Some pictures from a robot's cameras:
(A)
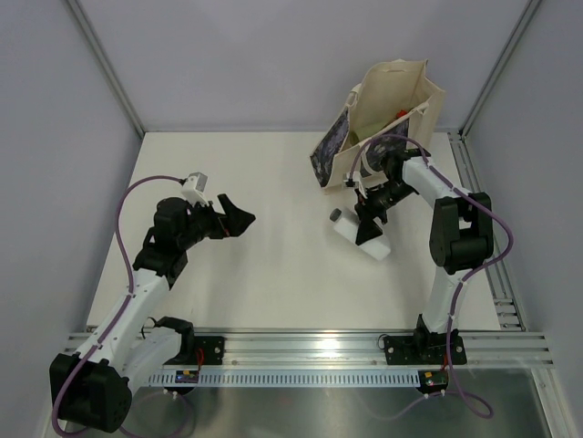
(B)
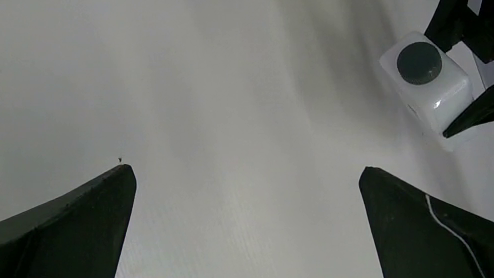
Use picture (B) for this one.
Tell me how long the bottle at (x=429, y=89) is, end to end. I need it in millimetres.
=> 89 mm
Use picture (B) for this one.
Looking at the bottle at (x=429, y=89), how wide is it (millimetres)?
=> 55 mm
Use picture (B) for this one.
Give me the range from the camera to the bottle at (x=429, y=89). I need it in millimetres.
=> 353 mm
